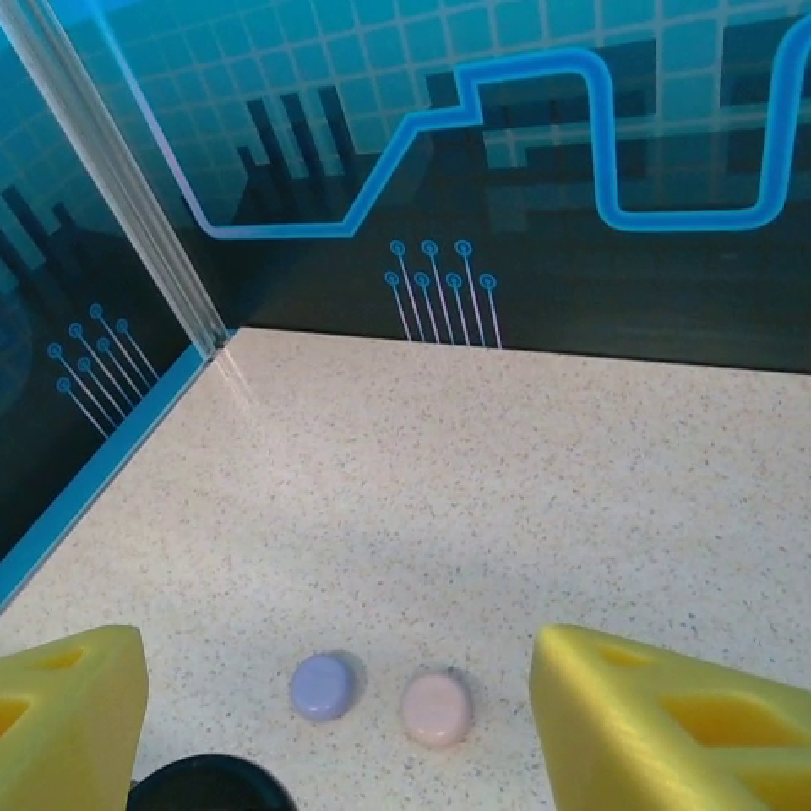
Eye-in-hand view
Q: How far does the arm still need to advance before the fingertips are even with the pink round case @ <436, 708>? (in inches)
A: approx. 9.7 inches
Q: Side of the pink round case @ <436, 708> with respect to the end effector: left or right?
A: right
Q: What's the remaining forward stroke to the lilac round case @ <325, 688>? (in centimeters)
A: approx. 27.9 centimeters
